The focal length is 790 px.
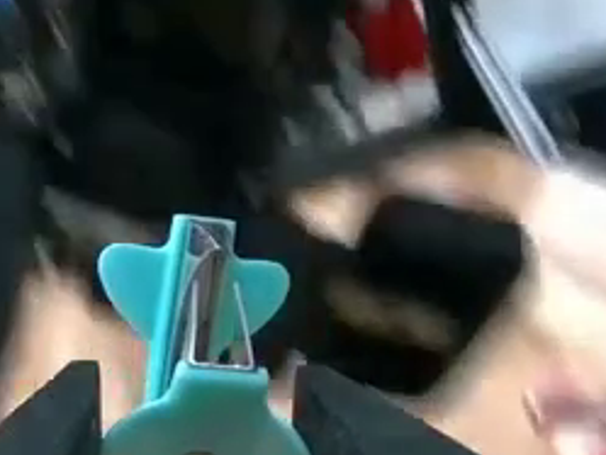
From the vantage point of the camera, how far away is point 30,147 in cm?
19.4

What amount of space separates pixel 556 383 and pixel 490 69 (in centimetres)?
41.9

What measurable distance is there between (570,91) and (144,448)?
0.775 metres

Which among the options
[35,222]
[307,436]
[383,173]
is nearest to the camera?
[307,436]

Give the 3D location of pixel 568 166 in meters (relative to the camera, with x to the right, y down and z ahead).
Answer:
(0.203, -0.046, 0.682)

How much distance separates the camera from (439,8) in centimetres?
79.7

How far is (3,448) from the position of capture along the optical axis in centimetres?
7.3

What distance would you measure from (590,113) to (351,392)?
772mm

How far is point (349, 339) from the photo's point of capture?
0.207 metres

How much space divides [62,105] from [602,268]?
40.3cm

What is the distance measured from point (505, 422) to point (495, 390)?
0.029 meters

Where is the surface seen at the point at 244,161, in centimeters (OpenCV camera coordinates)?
(-1.6, -1.7, 20.7)

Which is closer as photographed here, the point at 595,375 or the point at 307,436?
the point at 307,436

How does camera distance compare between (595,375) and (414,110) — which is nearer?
(595,375)

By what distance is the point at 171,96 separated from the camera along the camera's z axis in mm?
199

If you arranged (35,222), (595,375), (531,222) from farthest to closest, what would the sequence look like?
(531,222), (595,375), (35,222)

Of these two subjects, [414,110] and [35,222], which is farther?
[414,110]

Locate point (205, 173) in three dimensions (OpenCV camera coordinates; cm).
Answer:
(-2.5, -1.4, 20.1)

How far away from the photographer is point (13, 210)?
180 millimetres

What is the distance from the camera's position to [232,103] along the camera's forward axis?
0.656 ft

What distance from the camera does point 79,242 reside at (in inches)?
7.93

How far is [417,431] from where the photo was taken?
8.6 centimetres

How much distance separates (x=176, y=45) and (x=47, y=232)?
5.8 centimetres
